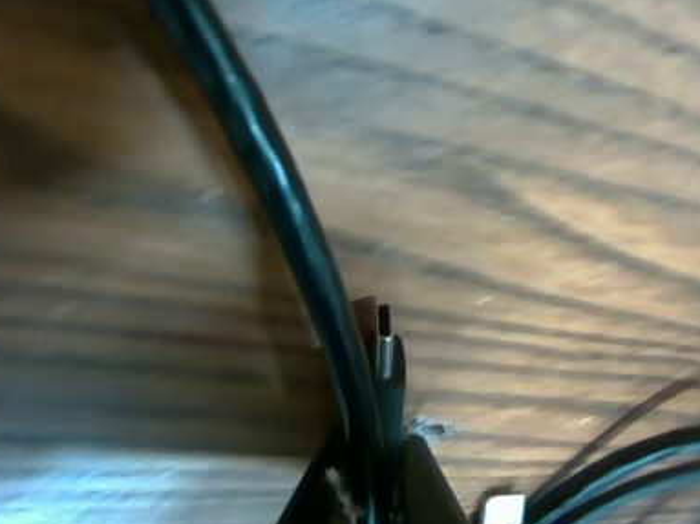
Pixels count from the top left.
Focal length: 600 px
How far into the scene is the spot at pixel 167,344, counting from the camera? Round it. 0.08 m.
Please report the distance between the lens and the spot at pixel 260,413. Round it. 0.09 m.
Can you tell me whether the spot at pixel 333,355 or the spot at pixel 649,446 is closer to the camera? The spot at pixel 333,355.
